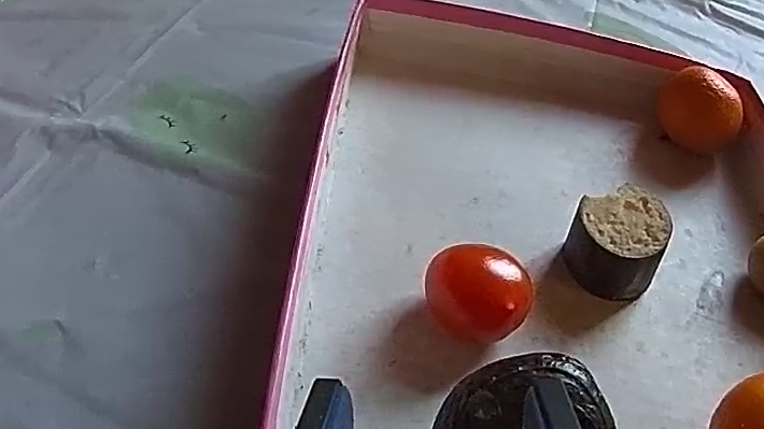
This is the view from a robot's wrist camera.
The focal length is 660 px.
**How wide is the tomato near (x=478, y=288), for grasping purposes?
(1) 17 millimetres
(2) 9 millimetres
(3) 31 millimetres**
3

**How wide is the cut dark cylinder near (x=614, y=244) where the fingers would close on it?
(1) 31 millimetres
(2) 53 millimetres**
1

